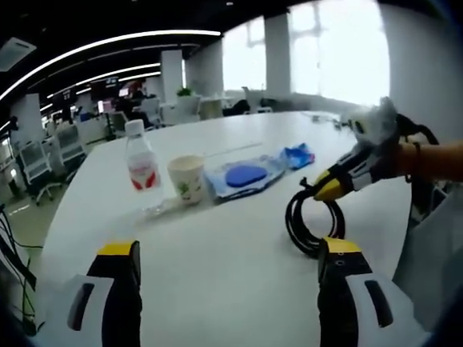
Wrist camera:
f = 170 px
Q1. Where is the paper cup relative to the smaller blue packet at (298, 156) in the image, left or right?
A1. left

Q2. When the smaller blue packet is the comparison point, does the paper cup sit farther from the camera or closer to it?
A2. closer

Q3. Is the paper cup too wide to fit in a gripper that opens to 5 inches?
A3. no

